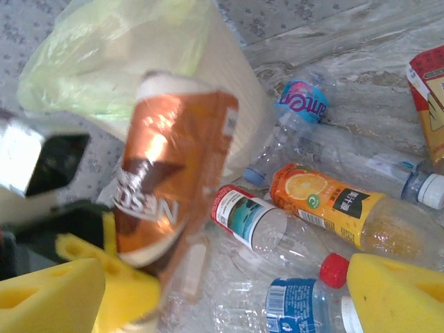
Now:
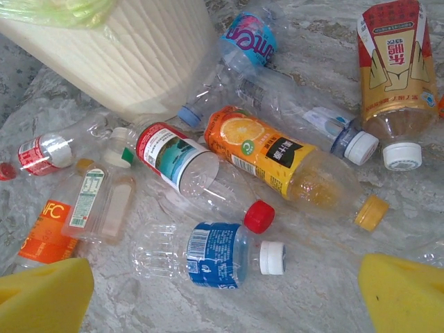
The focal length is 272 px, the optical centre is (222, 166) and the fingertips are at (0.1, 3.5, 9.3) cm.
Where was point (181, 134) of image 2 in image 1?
[248, 194]
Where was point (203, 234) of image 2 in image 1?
[280, 291]
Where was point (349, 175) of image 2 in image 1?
[428, 221]
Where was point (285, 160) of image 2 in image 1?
[353, 211]
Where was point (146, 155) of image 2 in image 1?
[218, 215]
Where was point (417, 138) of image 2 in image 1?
out of view
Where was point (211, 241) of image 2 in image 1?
[288, 298]
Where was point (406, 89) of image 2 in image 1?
out of view
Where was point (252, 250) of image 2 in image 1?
[332, 306]
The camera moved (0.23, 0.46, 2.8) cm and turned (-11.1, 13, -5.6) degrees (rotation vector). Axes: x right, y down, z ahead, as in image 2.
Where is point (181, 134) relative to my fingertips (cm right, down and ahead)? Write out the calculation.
In image 1: (248, 194)
Lens distortion: small
With the camera's turn undone = (248, 194) rotated by (11.1, -13, 5.6) degrees = (186, 140)
Disparity in y = 140 − 134 = 6 px, too small to triangulate
Depth by eye ≈ 33.9 cm
Right of the camera = (x − centre x) × depth ÷ focal length = (181 − 222) × 33.9 ÷ 272 = -5.1 cm
Down from the camera = (y − centre y) × depth ÷ focal length = (134 − 166) × 33.9 ÷ 272 = -4.0 cm
From the fingertips = (right, down, depth) − fingertips = (-5.1, -4.0, 33.9) − (0.1, 3.5, 9.3) = (-5.2, -7.5, 24.6) cm
Would closing now pinch that exact spot? no
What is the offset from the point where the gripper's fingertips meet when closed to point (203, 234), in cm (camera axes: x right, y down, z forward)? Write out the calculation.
In image 1: (280, 291)
Lens distortion: small
With the camera's turn undone = (280, 291) rotated by (11.1, -13, 5.6) degrees = (207, 232)
Disparity in x = 207 − 203 = 4 px, too small to triangulate
Depth by eye ≈ 26.3 cm
Right of the camera = (x − centre x) × depth ÷ focal length = (203 − 222) × 26.3 ÷ 272 = -1.8 cm
Down from the camera = (y − centre y) × depth ÷ focal length = (234 − 166) × 26.3 ÷ 272 = 6.6 cm
From the fingertips = (right, down, depth) − fingertips = (-1.8, 6.6, 26.3) − (0.1, 3.5, 9.3) = (-1.9, 3.1, 17.0) cm
Would closing now pinch that exact spot? no
